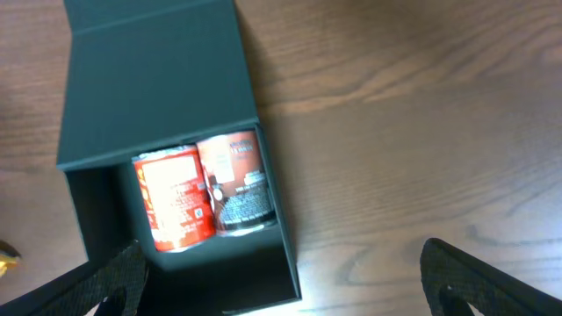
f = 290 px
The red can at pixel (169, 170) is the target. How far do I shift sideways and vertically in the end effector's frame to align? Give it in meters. 0.110 meters to the left, then 0.060 meters down
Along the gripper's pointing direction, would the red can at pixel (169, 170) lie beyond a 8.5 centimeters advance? yes
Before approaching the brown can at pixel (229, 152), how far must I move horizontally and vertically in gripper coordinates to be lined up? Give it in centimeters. 4.9 centimeters to the left, then 4.2 centimeters down
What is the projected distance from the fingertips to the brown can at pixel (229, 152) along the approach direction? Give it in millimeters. 186 millimeters
